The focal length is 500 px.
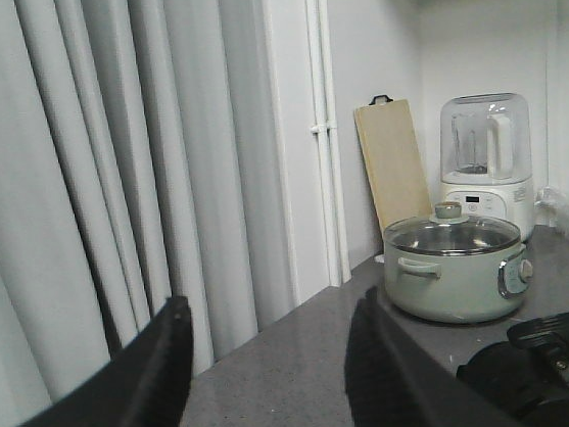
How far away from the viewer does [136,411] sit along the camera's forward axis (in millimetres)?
70

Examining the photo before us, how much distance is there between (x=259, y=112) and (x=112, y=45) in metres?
0.326

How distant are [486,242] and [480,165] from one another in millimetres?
419

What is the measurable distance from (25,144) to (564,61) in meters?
1.233

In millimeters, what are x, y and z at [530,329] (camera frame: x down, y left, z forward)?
(74, -158, 334)

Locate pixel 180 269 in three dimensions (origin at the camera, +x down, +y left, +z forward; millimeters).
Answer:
(90, 169, 816)

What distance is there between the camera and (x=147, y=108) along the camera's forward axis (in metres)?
0.758

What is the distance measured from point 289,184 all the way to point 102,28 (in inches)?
18.52

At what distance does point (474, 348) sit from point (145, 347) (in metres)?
0.822

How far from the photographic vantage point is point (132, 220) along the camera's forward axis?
0.754 metres

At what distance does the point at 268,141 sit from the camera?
967 millimetres

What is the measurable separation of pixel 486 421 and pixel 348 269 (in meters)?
1.101

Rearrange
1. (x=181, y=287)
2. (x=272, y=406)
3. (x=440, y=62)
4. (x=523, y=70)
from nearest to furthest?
1. (x=272, y=406)
2. (x=181, y=287)
3. (x=523, y=70)
4. (x=440, y=62)

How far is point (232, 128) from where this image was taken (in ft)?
2.870

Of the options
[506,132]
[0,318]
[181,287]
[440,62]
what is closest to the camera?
[0,318]

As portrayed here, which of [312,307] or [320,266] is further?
[320,266]

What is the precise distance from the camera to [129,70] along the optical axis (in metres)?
0.707

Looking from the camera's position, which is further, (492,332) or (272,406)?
(492,332)

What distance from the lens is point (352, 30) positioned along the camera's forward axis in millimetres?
1165

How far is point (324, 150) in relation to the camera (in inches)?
42.72

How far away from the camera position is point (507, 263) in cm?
86.9

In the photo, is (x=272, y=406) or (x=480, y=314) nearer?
(x=272, y=406)

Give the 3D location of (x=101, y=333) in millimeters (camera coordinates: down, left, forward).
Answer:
(169, 258, 717)
